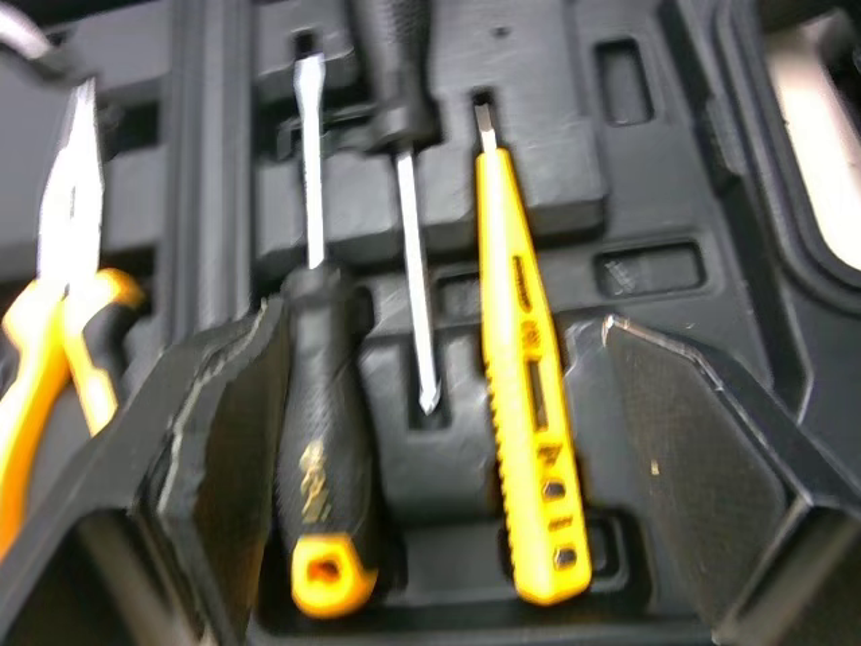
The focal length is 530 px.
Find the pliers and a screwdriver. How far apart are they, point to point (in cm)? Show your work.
Pliers: at (67, 323), depth ~ 15.1 cm
Screwdriver: at (540, 481), depth ~ 12.2 cm
Offset across the image ~ 13.5 cm
Depth offset = 15.1 - 12.2 = 2.9 cm
Distance = sqrt(offset across the image**2 + depth offset**2) = sqrt(13.5**2 + 2.9**2) = 13.8 cm
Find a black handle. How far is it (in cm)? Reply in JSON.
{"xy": [390, 27], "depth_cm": 15.5}
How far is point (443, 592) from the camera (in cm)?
13.1
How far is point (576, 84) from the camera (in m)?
0.15
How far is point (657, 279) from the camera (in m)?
0.15
